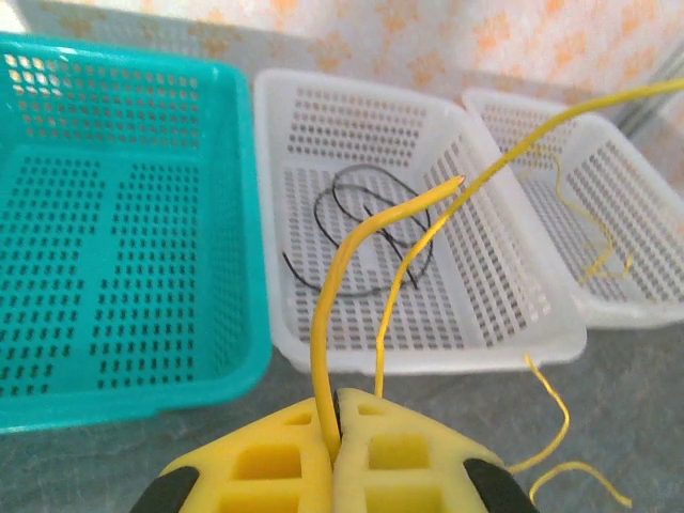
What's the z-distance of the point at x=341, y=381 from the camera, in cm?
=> Depth: 37.0 cm.
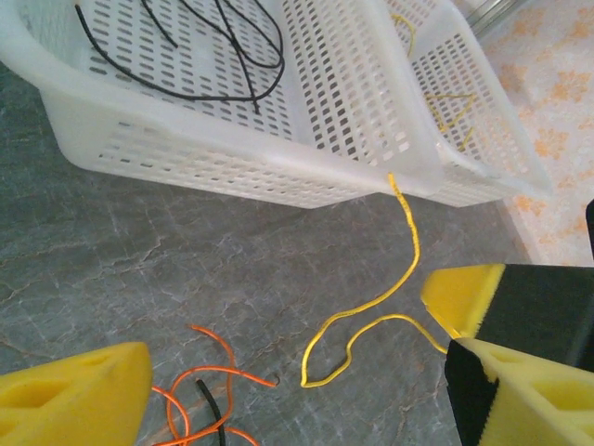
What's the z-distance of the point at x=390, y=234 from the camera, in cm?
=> Depth: 37.8 cm.
